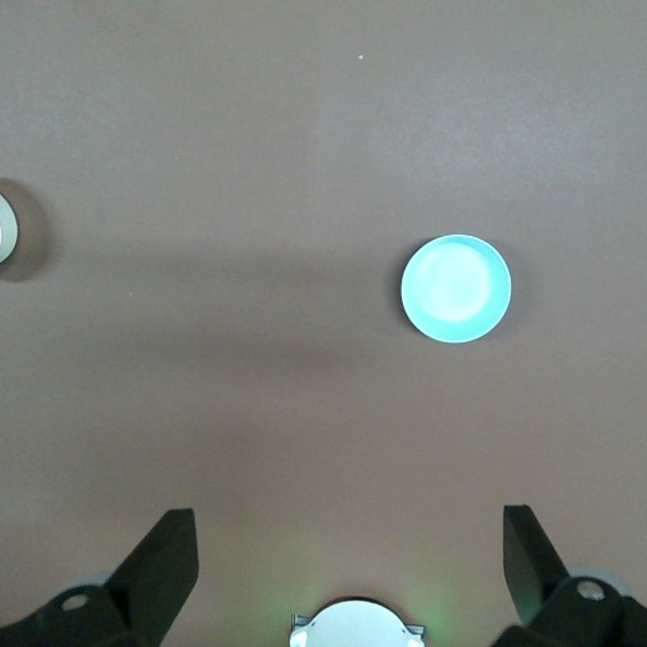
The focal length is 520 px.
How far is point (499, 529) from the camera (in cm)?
68.7
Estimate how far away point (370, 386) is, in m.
0.643
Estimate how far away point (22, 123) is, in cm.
57.6
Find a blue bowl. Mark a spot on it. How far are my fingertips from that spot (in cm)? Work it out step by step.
Where the fingertips would meet: pixel (350, 515), depth ≈ 16.4 cm
Blue bowl: pixel (457, 275), depth ≈ 60.0 cm
Forward = object depth − fingertip depth = 60.0 − 16.4 = 43.6 cm
Right of the fingertips ≈ 9.4 cm
Down from the fingertips ≈ -11.7 cm
Distance = √(forward² + right² + down²) = √(43.6² + 9.4² + (-11.7)²) = 46.1 cm
